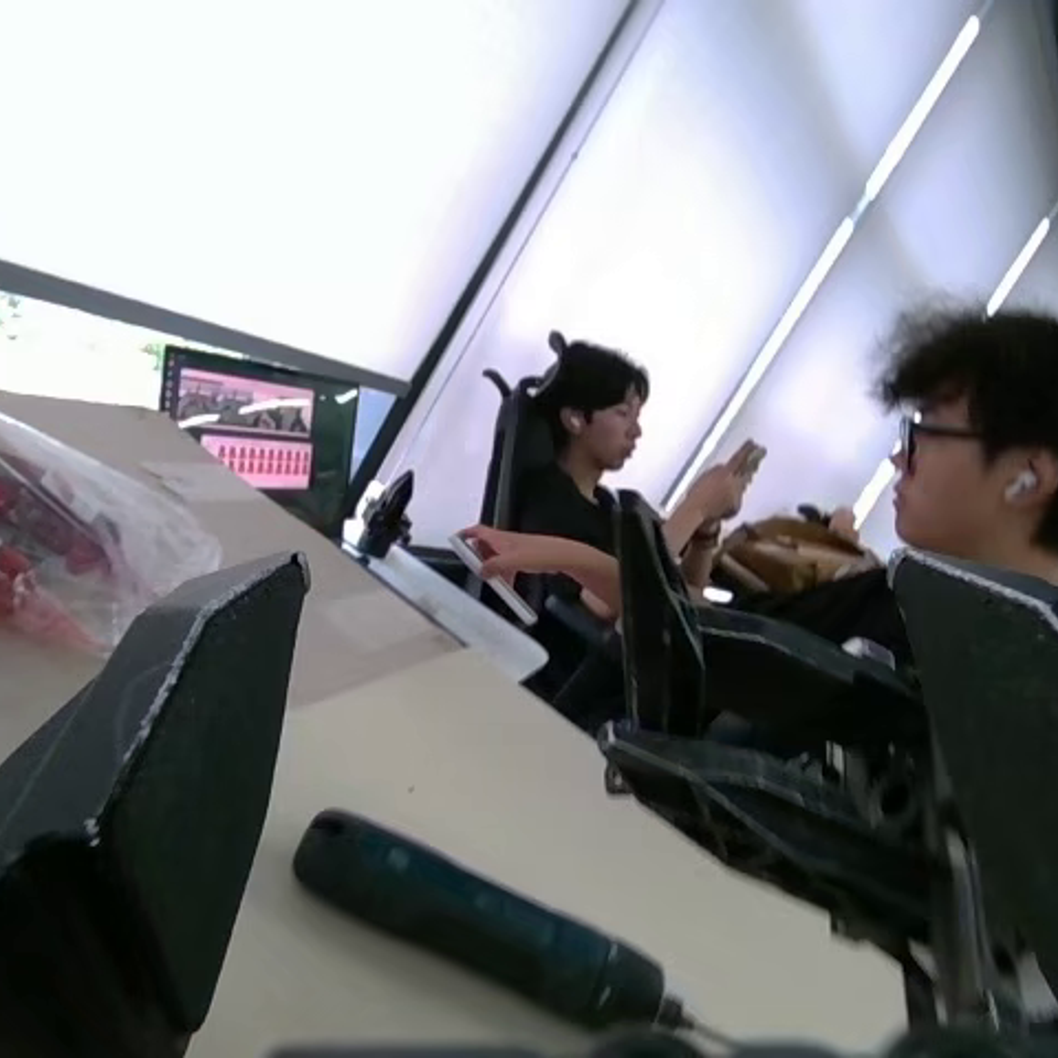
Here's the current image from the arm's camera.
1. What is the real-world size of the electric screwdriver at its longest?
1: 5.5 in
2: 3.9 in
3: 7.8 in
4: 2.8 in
3
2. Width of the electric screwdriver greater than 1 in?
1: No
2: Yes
2
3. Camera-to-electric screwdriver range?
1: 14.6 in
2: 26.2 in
1
